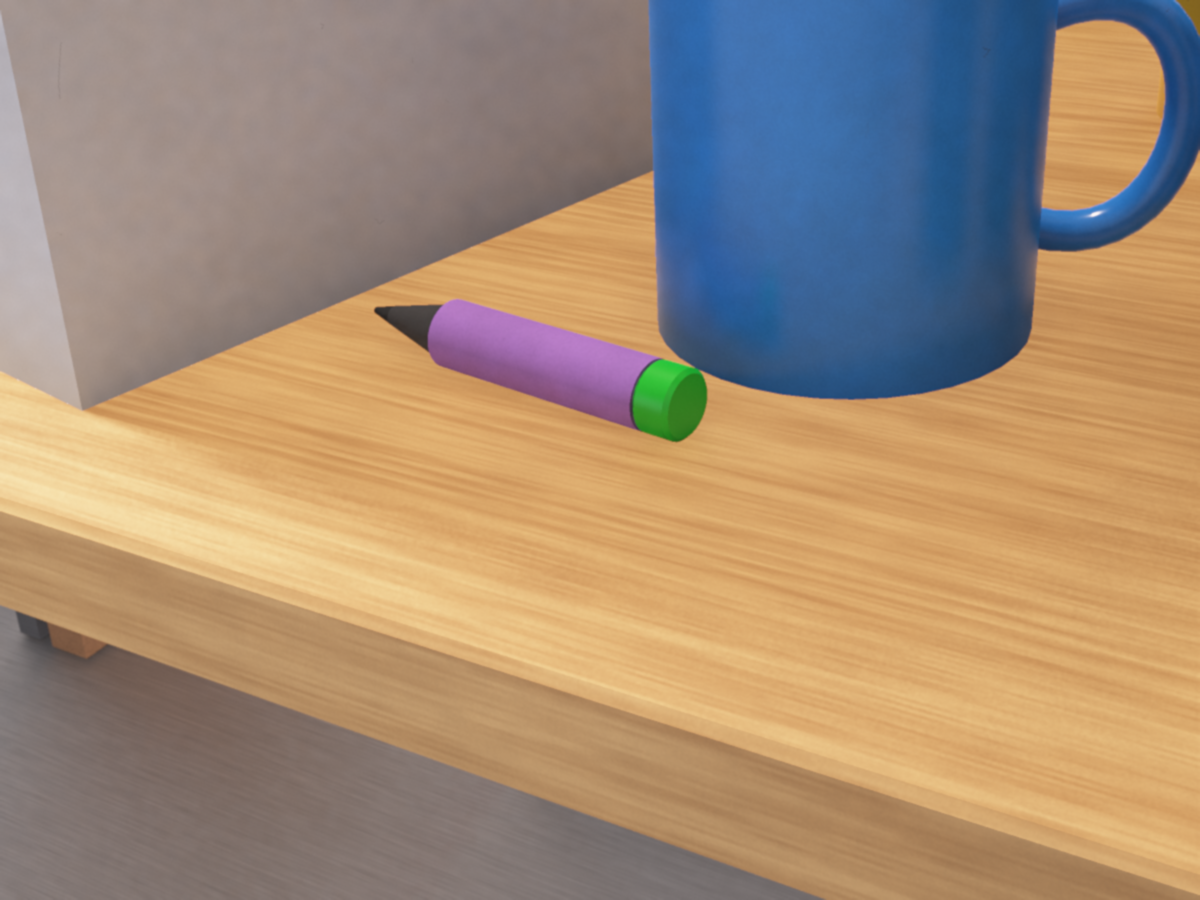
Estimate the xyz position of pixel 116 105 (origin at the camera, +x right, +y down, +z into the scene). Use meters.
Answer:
(-0.108, -0.077, 0.386)

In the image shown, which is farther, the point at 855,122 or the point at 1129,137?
the point at 1129,137

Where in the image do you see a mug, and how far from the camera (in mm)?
(876,182), 367 mm

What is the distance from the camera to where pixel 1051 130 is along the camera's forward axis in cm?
55.3

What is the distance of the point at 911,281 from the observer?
1.242ft

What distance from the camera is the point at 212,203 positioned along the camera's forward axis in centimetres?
41.4

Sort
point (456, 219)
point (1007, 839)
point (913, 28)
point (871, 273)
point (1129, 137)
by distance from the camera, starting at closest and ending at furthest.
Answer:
point (1007, 839) < point (913, 28) < point (871, 273) < point (456, 219) < point (1129, 137)

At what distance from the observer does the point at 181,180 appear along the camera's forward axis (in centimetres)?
40.5

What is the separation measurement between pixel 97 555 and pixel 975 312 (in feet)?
0.648

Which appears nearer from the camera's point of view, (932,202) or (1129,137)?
(932,202)

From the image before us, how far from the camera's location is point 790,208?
1.225ft

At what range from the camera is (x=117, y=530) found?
353 millimetres

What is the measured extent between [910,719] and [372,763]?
1493 millimetres

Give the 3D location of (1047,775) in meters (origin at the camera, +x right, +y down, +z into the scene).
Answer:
(0.070, 0.051, 0.273)

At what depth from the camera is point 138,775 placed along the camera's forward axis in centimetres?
172.8

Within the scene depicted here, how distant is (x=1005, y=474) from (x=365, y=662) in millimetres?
136

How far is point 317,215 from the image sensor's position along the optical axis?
43.9cm

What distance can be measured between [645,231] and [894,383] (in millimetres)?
123
